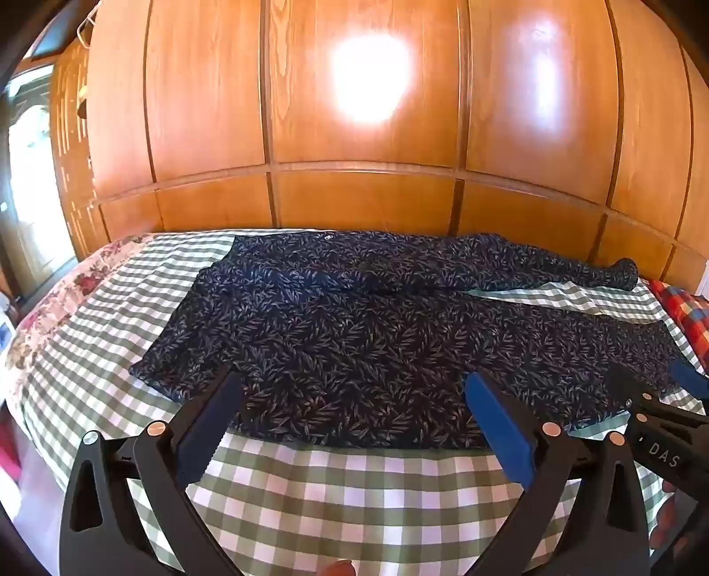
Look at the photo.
Q: As seen in the photo, which lies farther from the camera: the surface at (242, 466) or the surface at (416, 261)?
A: the surface at (416, 261)
Q: Would you say the surface at (313, 280) lies more than 69cm from where the camera is?
A: no
Q: The surface at (218, 505) vs the surface at (188, 366), which is nearer the lens?
A: the surface at (218, 505)
Q: Which lies at the greater depth: the surface at (516, 497) or the surface at (551, 223)?
A: the surface at (551, 223)
